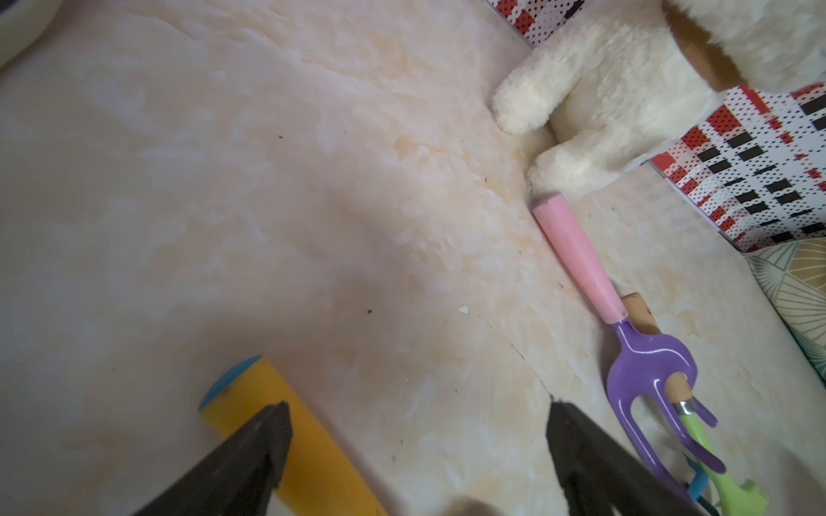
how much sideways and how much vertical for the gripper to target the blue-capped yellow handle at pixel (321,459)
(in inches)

1.4 in to the left, 1.1 in down

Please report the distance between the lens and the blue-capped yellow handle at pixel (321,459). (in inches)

4.4 in

